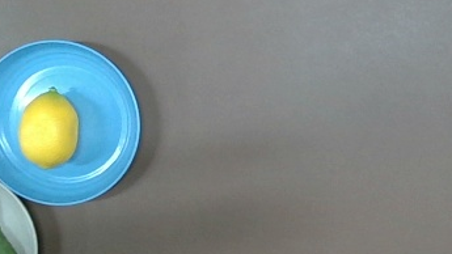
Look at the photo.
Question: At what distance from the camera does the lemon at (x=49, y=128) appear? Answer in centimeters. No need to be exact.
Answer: 56 cm

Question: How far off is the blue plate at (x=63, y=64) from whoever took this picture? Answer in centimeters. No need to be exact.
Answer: 61 cm

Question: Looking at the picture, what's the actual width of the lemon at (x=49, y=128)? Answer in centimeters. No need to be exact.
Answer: 7 cm

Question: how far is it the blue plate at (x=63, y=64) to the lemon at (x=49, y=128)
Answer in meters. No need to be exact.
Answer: 0.09 m

